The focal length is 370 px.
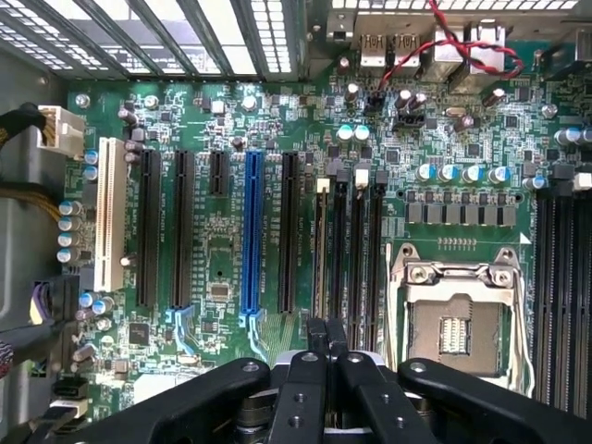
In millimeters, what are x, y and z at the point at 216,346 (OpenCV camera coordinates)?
(-46, 70, 211)

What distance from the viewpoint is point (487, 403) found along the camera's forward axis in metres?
0.086

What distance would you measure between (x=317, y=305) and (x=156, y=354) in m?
0.099

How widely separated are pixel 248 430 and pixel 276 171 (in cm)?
14.2

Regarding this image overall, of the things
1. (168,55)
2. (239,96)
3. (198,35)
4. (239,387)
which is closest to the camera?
(239,387)

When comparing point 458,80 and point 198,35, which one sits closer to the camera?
point 198,35

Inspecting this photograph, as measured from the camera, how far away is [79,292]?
0.212 meters

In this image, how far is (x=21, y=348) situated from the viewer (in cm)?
14.8

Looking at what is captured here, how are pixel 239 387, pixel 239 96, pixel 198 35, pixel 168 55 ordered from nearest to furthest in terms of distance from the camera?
pixel 239 387, pixel 198 35, pixel 168 55, pixel 239 96

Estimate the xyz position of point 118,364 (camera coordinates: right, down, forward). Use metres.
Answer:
(-0.104, 0.082, 0.212)

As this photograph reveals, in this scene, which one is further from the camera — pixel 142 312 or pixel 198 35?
pixel 142 312

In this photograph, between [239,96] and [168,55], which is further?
[239,96]

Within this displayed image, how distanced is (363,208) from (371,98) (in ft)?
0.193

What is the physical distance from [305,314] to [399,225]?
7.4 centimetres

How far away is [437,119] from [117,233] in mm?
193

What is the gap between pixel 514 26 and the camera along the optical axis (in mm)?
179

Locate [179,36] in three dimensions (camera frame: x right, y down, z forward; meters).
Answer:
(-0.053, -0.088, 0.167)

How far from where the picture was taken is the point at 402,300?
8.03 inches

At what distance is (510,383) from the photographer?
0.201 meters

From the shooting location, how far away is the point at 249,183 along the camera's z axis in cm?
20.3

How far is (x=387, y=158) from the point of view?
0.207 m

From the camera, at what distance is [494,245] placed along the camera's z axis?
20.4cm

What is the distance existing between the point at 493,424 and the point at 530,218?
15.6 centimetres
